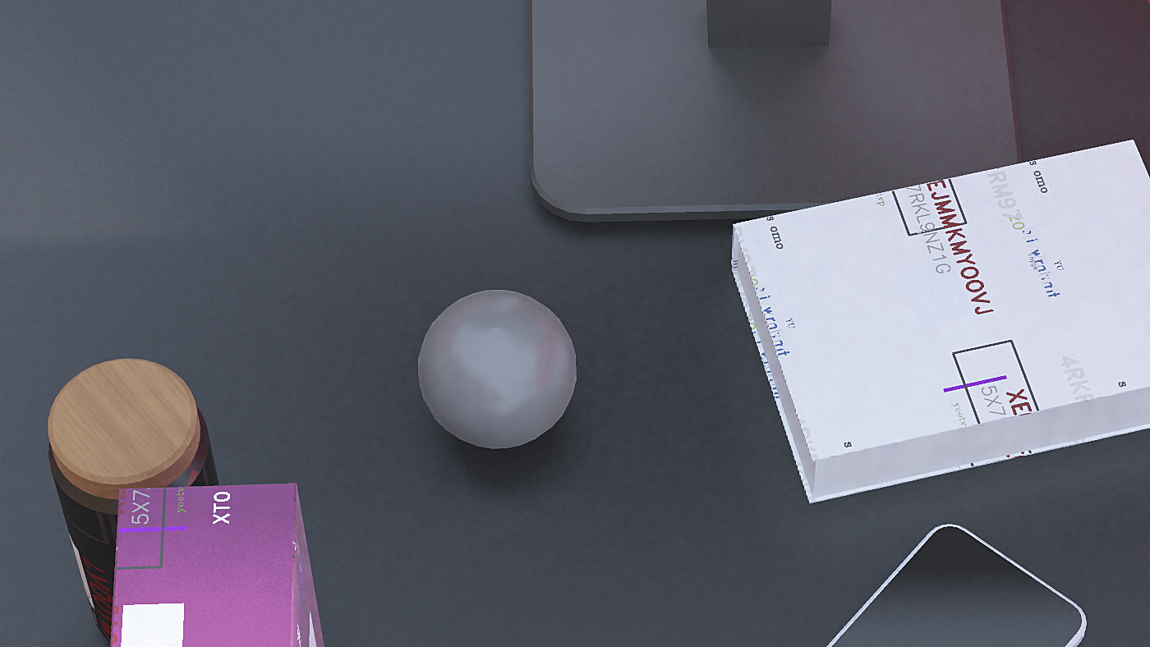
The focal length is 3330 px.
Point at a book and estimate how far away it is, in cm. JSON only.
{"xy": [955, 318], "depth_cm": 140.8}
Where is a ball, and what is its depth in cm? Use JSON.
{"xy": [497, 369], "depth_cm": 136.6}
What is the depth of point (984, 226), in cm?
143.4
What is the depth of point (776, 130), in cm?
149.6
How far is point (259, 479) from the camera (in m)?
1.410
